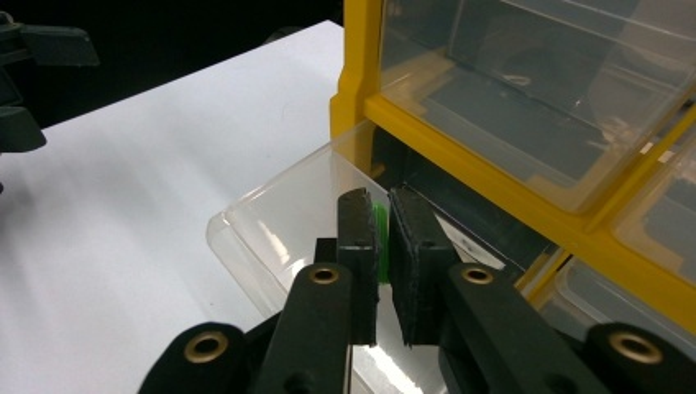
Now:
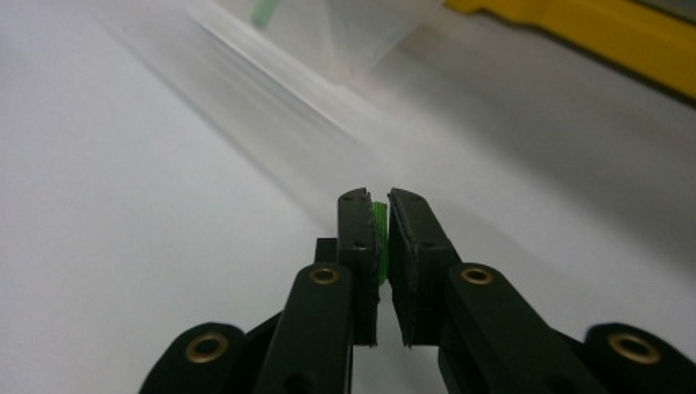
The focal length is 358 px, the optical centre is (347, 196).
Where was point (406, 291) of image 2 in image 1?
on the gripper
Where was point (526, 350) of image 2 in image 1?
on the gripper
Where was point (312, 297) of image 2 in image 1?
on the gripper
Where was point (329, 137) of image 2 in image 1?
out of view
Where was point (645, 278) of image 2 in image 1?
out of view
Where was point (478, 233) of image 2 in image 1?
out of view
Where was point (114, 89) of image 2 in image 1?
hidden
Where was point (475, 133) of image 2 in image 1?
out of view
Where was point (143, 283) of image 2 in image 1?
out of view
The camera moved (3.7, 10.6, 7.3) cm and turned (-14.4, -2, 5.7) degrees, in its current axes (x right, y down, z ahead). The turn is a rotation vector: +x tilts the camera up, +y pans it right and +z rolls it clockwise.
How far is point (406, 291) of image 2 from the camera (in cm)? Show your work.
Same point in image 1: it moves with the camera, so can't triangulate
Depth by eye ≈ 8.0 cm
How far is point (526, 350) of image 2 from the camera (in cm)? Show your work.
Same point in image 1: it moves with the camera, so can't triangulate
Depth by eye ≈ 5.1 cm
